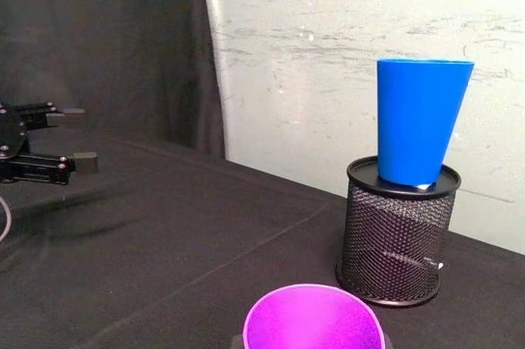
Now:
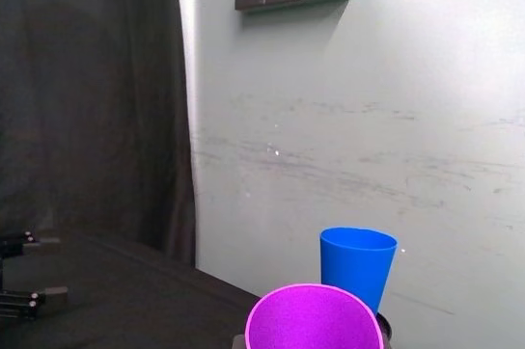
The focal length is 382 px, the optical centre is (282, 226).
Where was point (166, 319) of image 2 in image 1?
[204, 203]
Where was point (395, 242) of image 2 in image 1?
[470, 64]
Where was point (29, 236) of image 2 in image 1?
[51, 106]
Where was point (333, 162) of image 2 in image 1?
[376, 39]
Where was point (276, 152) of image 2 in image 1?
[310, 37]
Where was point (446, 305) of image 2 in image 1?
[503, 192]
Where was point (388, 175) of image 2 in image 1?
[441, 47]
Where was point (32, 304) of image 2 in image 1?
[61, 166]
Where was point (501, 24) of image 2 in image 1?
out of view
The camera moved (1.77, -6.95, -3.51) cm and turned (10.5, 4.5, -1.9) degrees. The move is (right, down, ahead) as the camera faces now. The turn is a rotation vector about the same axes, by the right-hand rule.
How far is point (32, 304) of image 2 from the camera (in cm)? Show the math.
In image 1: (61, 166)
Lens distortion: small
Without the rotation = (61, 166) rotated by (-10.5, -4.5, 1.9) degrees = (24, 227)
Shift in y = 227 - 304 = -77 px
Pixels from centre = 227 - 226 = 1 px
Depth = (focal length × move down - pixels from centre × move ahead) / shift = (382 × (-6.95) - 1 × (-3.51)) / (-77) = (-2654.9 - (-3.51)) / (-77) = -2651.39 / (-77) = 34.4 cm
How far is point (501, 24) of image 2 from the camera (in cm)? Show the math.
In image 1: out of view, so can't triangulate
Depth ≈ 54.3 cm
